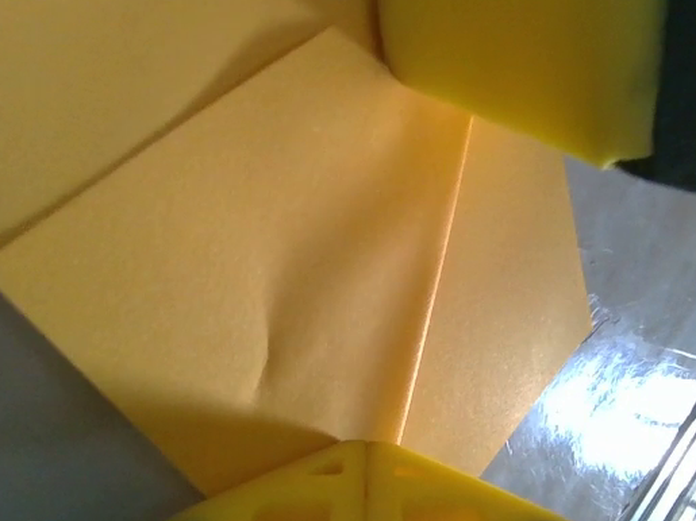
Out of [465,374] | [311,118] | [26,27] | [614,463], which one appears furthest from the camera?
[614,463]

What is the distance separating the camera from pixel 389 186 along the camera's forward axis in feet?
0.281

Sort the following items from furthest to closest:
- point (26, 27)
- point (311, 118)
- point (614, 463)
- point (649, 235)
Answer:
point (614, 463) > point (649, 235) > point (311, 118) > point (26, 27)

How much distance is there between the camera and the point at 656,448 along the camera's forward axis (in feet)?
0.672

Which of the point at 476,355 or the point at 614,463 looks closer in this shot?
the point at 476,355

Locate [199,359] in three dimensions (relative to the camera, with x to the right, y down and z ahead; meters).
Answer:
(-0.020, 0.013, 0.070)

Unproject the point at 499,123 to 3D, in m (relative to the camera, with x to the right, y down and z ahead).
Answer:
(0.019, -0.017, 0.067)

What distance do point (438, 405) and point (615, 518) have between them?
13.6 centimetres

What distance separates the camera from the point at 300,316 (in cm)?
7.9

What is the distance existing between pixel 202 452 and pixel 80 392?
0.019m

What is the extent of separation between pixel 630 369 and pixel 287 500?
0.141 m

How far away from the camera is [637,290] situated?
0.525 feet

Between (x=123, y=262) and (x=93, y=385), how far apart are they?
0.015 metres

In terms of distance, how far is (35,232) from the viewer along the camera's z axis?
0.055 m

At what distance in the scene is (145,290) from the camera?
0.211 feet

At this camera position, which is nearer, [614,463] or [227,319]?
[227,319]

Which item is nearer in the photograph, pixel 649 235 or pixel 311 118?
pixel 311 118

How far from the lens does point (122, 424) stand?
0.216 feet

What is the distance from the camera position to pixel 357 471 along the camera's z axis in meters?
0.077

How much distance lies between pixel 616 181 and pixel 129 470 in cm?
12.9

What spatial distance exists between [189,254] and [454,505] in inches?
1.88

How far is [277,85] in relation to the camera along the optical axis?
70 mm

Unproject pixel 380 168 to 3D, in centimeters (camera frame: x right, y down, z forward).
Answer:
(0.5, -1.4, 8.4)
